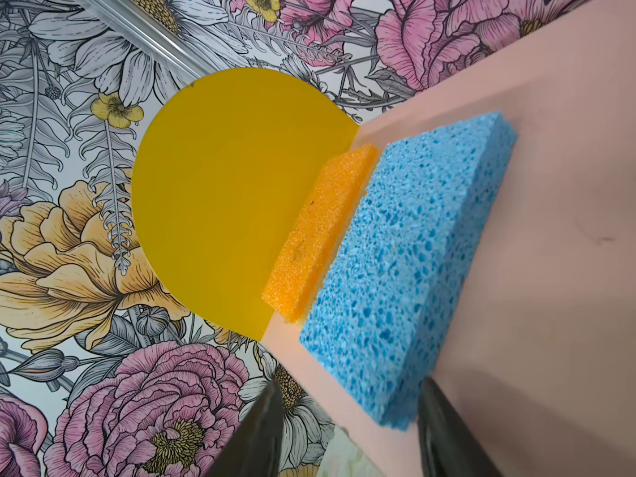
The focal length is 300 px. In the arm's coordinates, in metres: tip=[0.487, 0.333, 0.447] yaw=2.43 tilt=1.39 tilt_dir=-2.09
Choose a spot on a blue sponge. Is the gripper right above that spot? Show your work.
Blue sponge: pixel (375, 328)
Spot straight below the gripper: (380, 408)
Gap right in the picture ≈ 0.001 m
Gap up in the picture ≈ 0.026 m
Picture right, in the arm's axes = (cos(yaw), sin(yaw)) = (cos(2.43), sin(2.43)) = (-0.757, 0.653)
Picture up, in the arm's axes = (-sin(yaw), cos(yaw)) = (-0.653, -0.757)
Move = gap right * picture right + gap up * picture up = 0.001 * (-0.757, 0.653) + 0.026 * (-0.653, -0.757) = (-0.018, -0.019) m
New position = tip + move = (0.487, 0.333) + (-0.018, -0.019) = (0.469, 0.314) m
Distance to move = sqrt((-0.018)^2 + (-0.019)^2) = 0.026 m
Lined up (within 0.02 m)? 0.026 >= 0.02, so no
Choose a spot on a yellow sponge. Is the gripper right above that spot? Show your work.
Yellow sponge: pixel (315, 235)
Spot straight below the gripper: (380, 408)
Gap right in the picture ≈ -0.041 m
Gap up in the picture ≈ 0.107 m
Picture right, in the arm's axes = (cos(yaw), sin(yaw)) = (cos(2.43), sin(2.43)) = (-0.757, 0.653)
Picture up, in the arm's axes = (-sin(yaw), cos(yaw)) = (-0.653, -0.757)
Move = gap right * picture right + gap up * picture up = -0.041 * (-0.757, 0.653) + 0.107 * (-0.653, -0.757) = (-0.039, -0.108) m
New position = tip + move = (0.487, 0.333) + (-0.039, -0.108) = (0.448, 0.225) m
Distance to move = sqrt((-0.039)^2 + (-0.108)^2) = 0.115 m
Lined up (within 0.02 m)? 0.115 >= 0.02, so no
